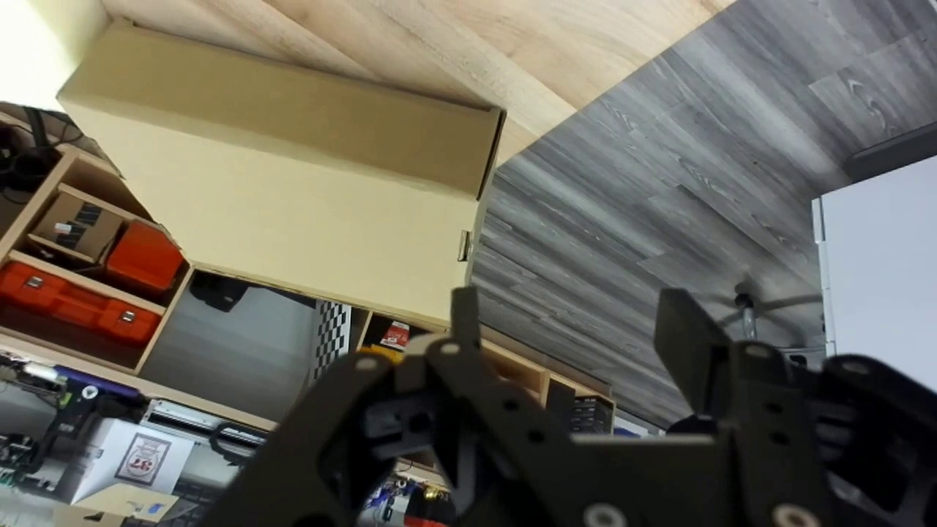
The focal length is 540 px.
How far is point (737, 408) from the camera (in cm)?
9.7
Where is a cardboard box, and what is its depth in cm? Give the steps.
Position in the image: (76, 229)
Endpoints: (64, 254), (86, 203)
Size in the image = √((86 - 64)² + (254 - 203)²) = 56 px
Actual size ≈ 26.4 cm
Depth = focal length × actual size / size in the image = 540 × 26.4 / 56 = 254.6 cm
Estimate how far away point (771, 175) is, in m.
1.61
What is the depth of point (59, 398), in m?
2.65
